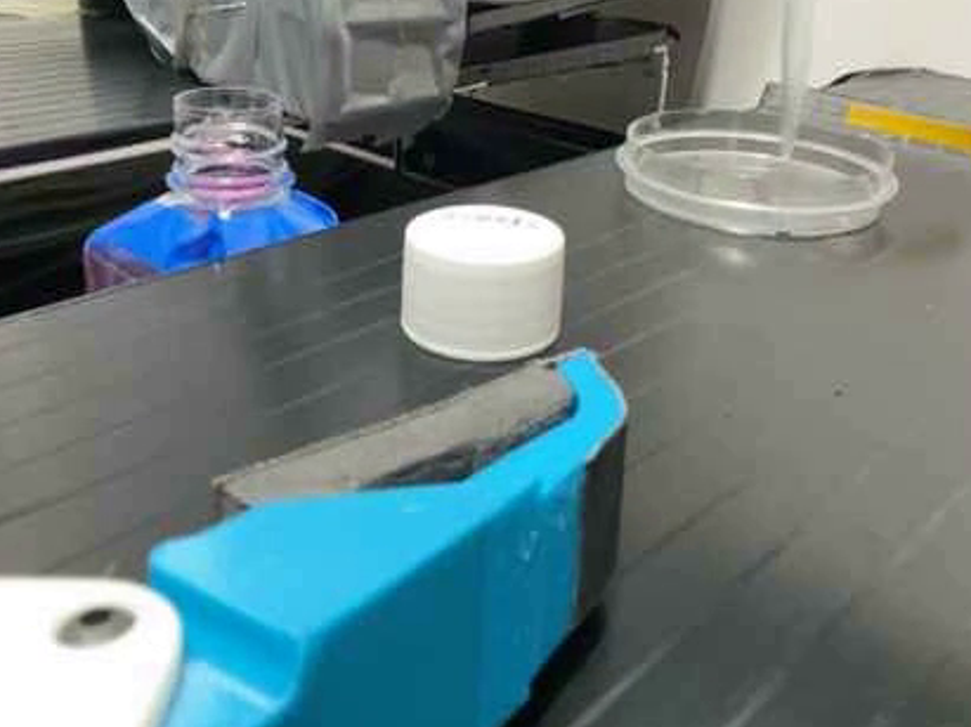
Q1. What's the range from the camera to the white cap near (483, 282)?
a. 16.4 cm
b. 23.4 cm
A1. b. 23.4 cm

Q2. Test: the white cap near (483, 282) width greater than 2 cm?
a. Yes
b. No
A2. a. Yes

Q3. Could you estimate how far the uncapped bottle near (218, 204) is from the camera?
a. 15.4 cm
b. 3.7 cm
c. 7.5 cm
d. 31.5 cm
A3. d. 31.5 cm

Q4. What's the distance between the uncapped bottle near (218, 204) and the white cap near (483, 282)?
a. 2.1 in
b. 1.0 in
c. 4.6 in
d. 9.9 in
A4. c. 4.6 in

